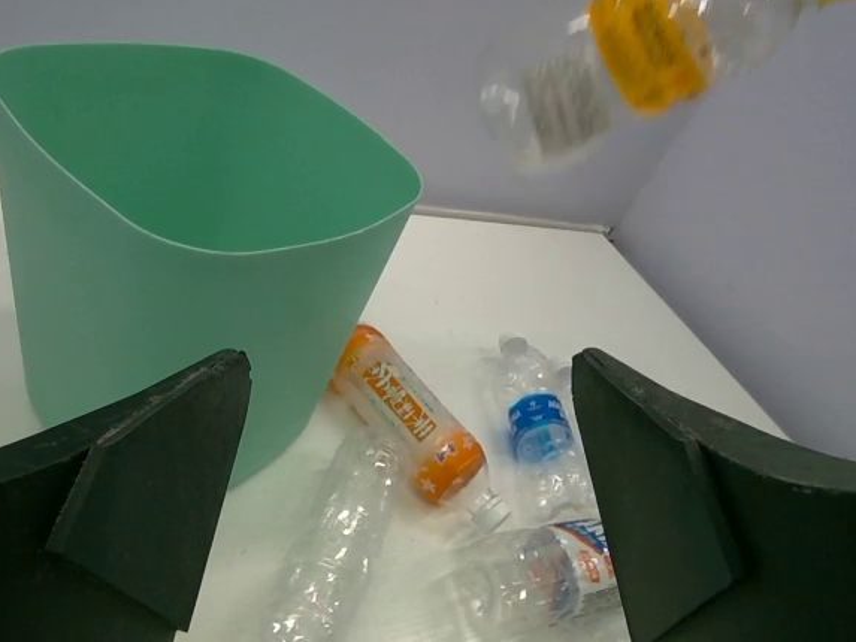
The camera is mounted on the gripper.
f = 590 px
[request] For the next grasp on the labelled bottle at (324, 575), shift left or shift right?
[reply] I'd say left.
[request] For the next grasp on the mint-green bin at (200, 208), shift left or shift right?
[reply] I'd say left.
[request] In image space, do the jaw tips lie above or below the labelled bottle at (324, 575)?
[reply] In the image, the jaw tips are above the labelled bottle at (324, 575).
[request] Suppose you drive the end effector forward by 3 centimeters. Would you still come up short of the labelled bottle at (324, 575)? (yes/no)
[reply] no
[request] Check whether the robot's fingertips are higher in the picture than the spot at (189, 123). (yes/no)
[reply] No.
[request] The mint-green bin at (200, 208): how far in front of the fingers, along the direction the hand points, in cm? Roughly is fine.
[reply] The mint-green bin at (200, 208) is 27 centimeters ahead.
